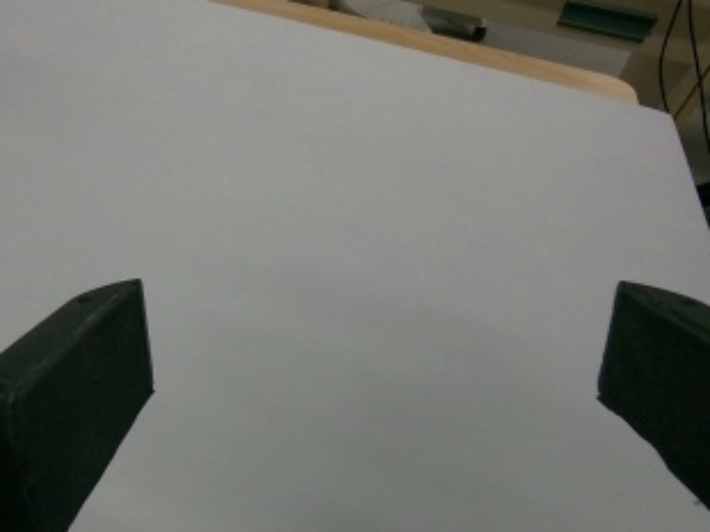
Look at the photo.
Operator: Does the surface at (418, 238) lie farther from the camera than the surface at (644, 211)?
A) Yes
B) No
Robot: B)
Operator: Does the surface at (94, 252) lie farther from the camera than the surface at (615, 190)?
A) Yes
B) No
Robot: B)
Operator: Does the surface at (686, 476) lie farther from the camera than the white sheet located at (327, 179)?
A) No
B) Yes
Robot: A)
Operator: Is the surface at (517, 220) more distant from the camera than 100 mm?
A) Yes
B) No
Robot: A)
Operator: how far away is the surface at (10, 119) from the camera in this shot
A) 257 mm
B) 136 mm
Robot: A)
